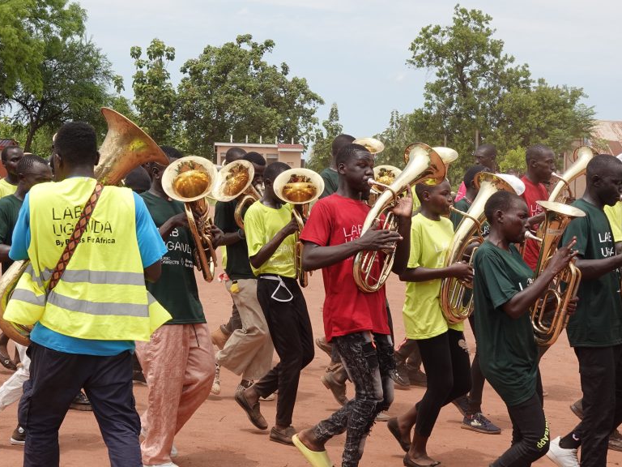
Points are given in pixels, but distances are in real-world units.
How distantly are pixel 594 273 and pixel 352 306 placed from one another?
4.97ft

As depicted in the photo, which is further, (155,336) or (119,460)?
(155,336)

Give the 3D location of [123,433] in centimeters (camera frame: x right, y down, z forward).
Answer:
(-90, 96, 424)

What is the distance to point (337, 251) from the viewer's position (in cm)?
529

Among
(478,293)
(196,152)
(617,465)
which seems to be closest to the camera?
(478,293)

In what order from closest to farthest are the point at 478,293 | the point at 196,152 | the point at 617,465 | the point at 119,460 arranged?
the point at 119,460
the point at 478,293
the point at 617,465
the point at 196,152

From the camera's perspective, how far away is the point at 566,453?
5.97 meters

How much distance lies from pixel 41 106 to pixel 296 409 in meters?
51.4

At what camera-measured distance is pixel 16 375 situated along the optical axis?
6383 millimetres

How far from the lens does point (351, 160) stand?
18.4 ft

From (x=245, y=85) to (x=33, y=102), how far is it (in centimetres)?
1435

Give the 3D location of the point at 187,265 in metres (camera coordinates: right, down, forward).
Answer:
(-0.84, 0.22, 5.98)

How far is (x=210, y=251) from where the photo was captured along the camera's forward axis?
19.9 ft

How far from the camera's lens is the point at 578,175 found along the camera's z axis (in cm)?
794

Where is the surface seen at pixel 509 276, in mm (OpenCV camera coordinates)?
(1133, 248, 5147)

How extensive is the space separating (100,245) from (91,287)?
0.68ft

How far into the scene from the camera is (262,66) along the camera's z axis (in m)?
53.2

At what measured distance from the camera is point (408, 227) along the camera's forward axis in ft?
18.2

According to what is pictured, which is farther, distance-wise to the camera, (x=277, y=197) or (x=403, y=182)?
(x=277, y=197)

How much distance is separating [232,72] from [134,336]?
49249mm

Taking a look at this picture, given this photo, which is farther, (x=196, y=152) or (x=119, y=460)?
(x=196, y=152)

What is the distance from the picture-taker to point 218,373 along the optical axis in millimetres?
8454

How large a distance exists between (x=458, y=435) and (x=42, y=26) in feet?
168
